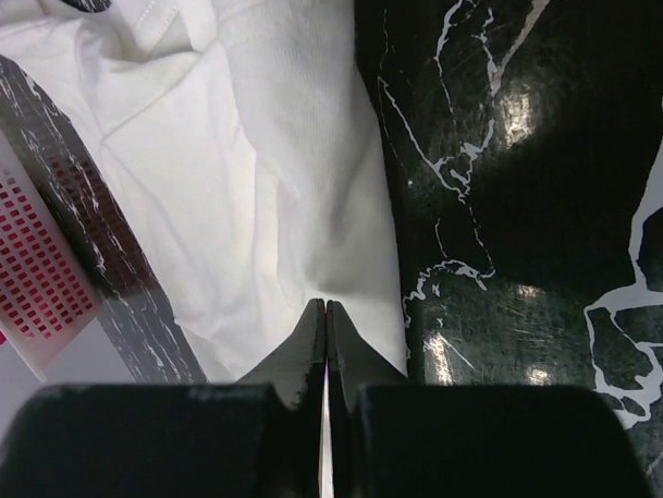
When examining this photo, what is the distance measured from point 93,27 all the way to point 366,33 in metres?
0.127

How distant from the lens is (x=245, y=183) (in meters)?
0.174

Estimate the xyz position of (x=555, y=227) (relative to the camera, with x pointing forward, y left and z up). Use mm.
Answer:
(105, -55, 5)

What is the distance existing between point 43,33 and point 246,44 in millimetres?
163

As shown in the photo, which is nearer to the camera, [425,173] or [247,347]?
[425,173]

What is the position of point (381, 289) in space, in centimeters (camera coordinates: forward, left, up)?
(14.4, -1.7, -1.4)

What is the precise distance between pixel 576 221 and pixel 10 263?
0.536m

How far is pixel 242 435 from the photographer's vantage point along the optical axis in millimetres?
32

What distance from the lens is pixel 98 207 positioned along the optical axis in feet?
1.193

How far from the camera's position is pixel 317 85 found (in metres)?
0.101

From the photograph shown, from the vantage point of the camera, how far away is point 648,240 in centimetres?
9.2

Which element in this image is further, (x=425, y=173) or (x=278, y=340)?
(x=278, y=340)

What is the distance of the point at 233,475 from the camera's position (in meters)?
0.030

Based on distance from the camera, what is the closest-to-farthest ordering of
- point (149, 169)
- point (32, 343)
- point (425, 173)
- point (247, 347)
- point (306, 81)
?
point (306, 81)
point (425, 173)
point (149, 169)
point (247, 347)
point (32, 343)

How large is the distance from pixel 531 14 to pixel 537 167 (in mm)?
33

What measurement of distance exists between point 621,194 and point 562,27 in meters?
0.037

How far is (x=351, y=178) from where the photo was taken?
12.1 cm

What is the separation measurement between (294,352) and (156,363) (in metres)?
0.508

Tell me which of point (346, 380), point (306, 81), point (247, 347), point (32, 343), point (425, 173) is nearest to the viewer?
point (346, 380)

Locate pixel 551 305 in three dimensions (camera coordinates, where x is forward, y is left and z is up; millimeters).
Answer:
(116, -60, -16)

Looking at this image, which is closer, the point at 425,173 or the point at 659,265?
the point at 659,265

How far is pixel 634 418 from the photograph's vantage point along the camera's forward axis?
4.60 inches

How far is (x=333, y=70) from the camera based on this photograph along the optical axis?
3.93 inches
